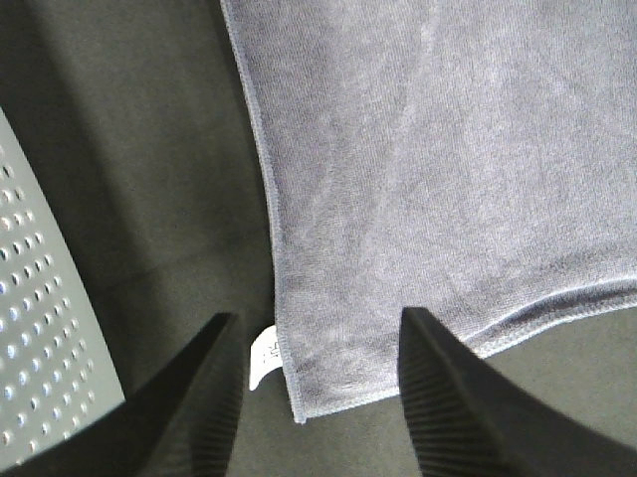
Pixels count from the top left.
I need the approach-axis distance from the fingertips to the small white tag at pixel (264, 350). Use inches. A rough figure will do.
About 5 in
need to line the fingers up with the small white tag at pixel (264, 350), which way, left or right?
Left
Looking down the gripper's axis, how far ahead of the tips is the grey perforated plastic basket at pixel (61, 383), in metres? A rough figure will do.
About 0.06 m
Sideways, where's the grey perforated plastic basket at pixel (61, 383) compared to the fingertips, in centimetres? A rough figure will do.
10 cm left
